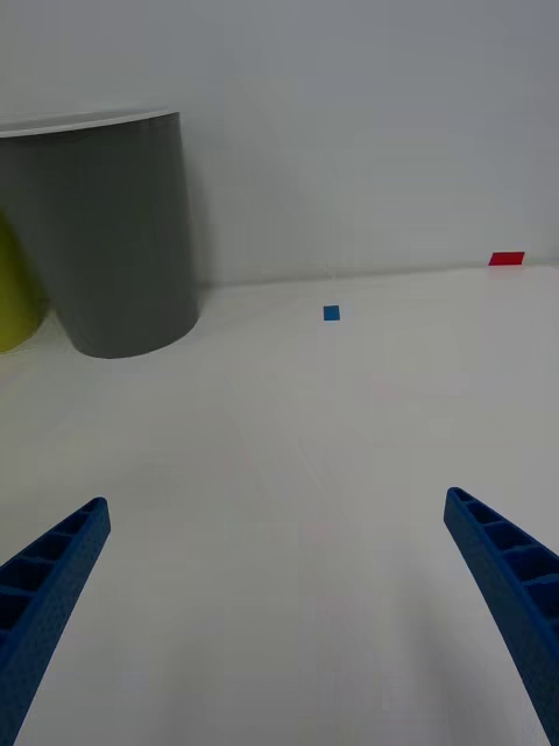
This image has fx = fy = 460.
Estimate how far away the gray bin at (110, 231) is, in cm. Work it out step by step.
Physical size ~ 22.7 cm
Edge pixels: (86, 129), (109, 357)
Apparent size = sqrt((109 - 86)**2 + (357 - 129)**2) = 229 px
Distance from the camera = focal length * physical size / apparent size = 460 * 22.7 / 229 = 45.6 cm
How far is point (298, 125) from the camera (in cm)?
52.8
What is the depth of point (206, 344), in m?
0.51
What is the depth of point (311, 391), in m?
0.42
